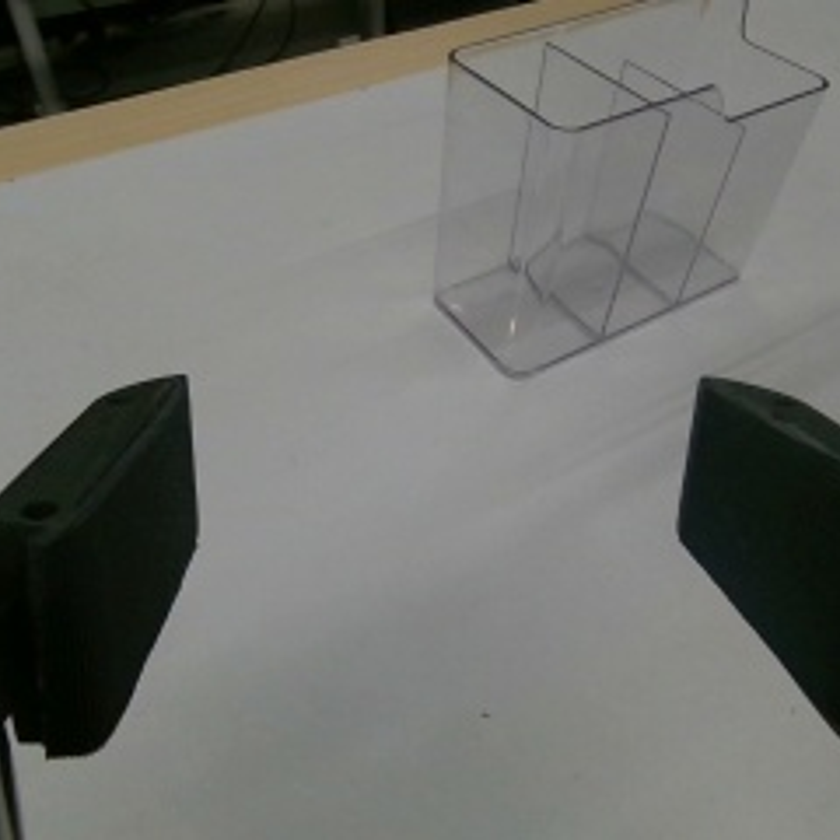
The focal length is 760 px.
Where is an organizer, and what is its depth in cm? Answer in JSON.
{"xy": [614, 194], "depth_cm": 24.0}
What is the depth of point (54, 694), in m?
0.073
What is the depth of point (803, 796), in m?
0.195
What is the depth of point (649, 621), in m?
0.227
